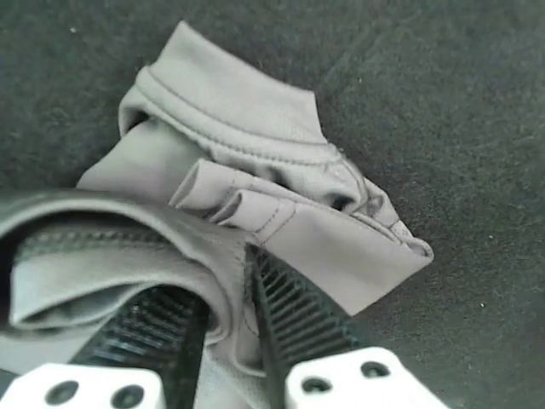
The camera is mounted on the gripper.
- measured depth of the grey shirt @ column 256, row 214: 0.13 meters
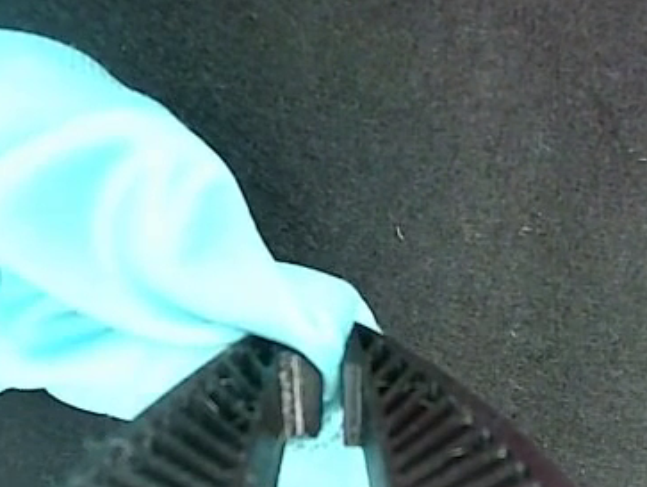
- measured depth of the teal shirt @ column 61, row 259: 0.13 meters
